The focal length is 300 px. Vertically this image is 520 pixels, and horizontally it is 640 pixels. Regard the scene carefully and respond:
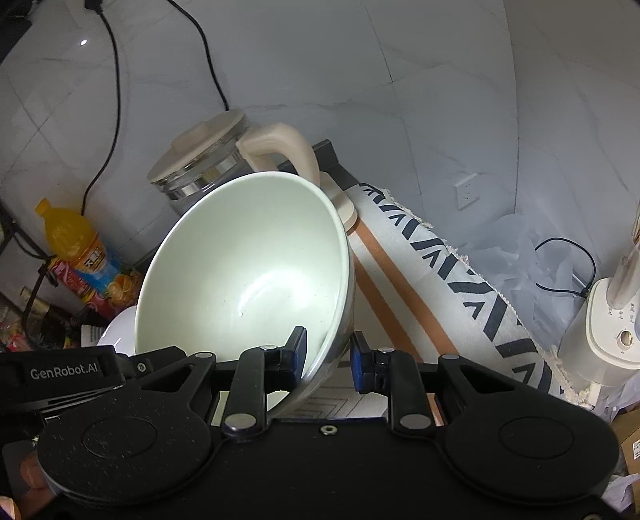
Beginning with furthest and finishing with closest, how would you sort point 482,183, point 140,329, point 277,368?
1. point 482,183
2. point 140,329
3. point 277,368

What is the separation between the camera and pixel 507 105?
60.9 cm

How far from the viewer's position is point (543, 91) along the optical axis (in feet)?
1.65

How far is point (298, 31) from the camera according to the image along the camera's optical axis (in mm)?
372

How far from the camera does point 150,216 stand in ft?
1.56

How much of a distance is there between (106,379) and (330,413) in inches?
8.33

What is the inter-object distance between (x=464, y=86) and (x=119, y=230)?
2.577 ft

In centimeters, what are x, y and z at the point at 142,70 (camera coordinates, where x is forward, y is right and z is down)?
(31.5, -28.4, -29.4)

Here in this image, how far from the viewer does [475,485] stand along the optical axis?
3.6cm

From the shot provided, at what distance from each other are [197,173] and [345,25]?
364mm

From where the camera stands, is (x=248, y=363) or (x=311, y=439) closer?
(x=311, y=439)

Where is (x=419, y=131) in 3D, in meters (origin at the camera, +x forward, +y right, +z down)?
(0.580, 0.196, -0.287)

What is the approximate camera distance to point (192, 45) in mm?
325

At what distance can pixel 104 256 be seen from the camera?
404 millimetres

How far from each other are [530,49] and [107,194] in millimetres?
963

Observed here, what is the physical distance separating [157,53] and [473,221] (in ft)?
2.97

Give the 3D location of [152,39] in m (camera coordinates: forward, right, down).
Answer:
(0.290, -0.264, -0.336)

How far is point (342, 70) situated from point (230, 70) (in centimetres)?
19.4

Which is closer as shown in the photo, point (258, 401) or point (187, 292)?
point (258, 401)

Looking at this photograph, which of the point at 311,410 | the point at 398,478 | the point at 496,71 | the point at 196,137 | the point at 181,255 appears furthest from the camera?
the point at 496,71

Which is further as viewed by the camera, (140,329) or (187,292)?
(187,292)

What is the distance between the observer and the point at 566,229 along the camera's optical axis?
69.0 cm

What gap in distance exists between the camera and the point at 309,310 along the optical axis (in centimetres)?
17.9
